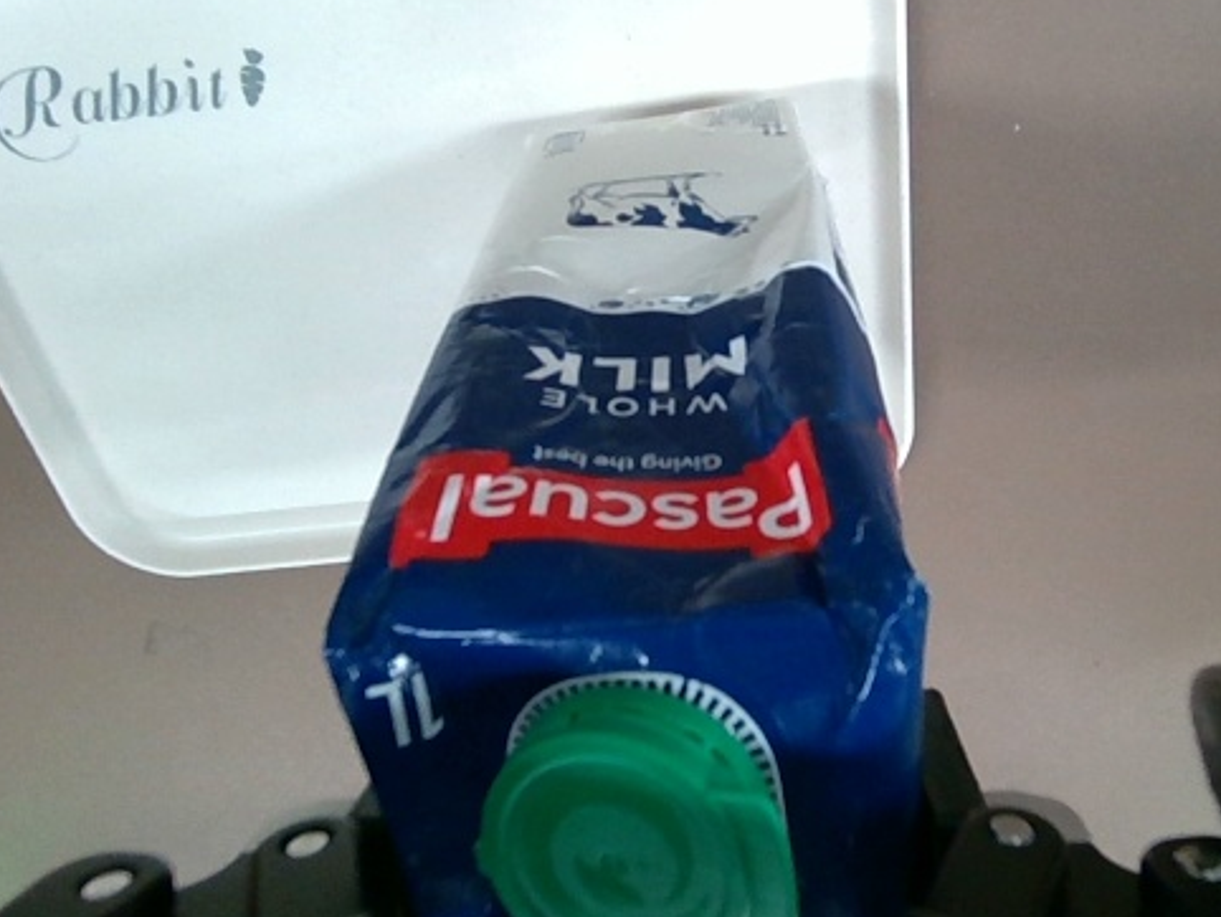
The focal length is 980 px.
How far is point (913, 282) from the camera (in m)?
0.338
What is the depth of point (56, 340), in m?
0.333
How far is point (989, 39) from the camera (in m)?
0.299
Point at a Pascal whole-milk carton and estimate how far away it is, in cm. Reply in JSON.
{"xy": [657, 596], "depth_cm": 10.0}
